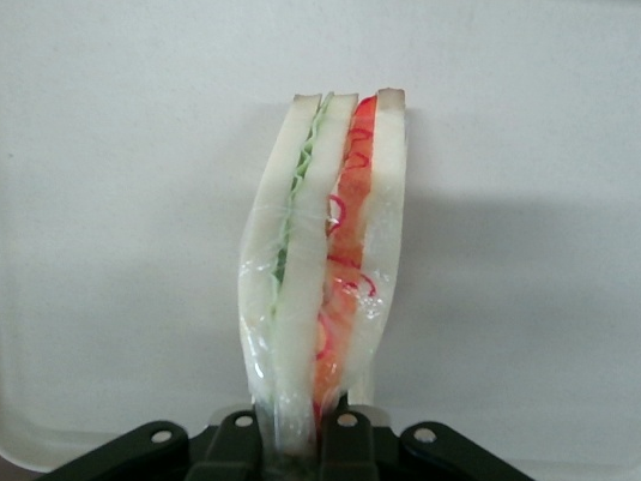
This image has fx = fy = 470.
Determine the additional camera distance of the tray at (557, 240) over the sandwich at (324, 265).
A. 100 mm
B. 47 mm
A.
